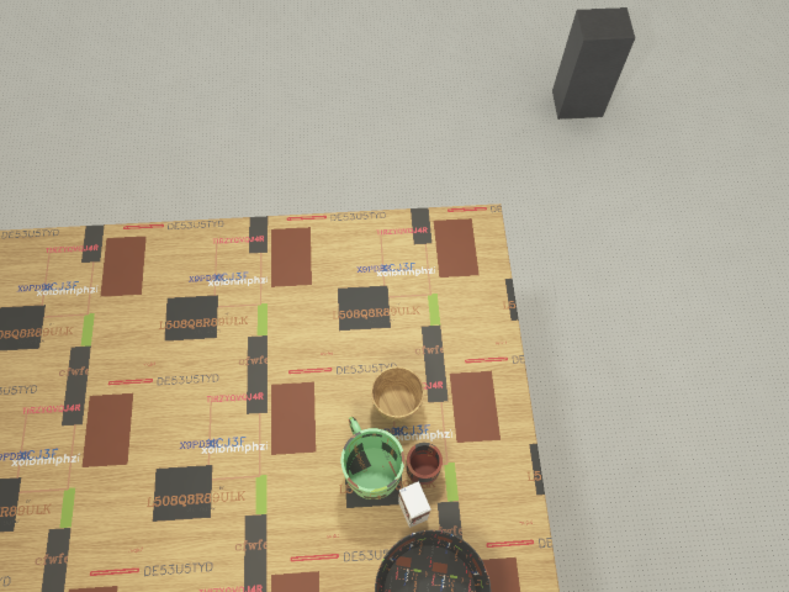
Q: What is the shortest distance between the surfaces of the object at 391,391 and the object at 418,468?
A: 1.6 inches
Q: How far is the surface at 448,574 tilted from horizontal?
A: 0°
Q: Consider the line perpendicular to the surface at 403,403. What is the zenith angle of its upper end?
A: 0°
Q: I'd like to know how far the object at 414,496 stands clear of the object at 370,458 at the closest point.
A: 0.4 inches
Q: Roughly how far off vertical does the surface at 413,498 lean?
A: 89°
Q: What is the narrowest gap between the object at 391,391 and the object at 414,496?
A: 3.9 inches
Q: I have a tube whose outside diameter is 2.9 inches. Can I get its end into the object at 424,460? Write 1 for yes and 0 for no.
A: 0
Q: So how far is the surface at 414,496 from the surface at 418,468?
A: 3.9 inches
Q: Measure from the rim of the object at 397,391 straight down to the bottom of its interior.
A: 2.1 inches
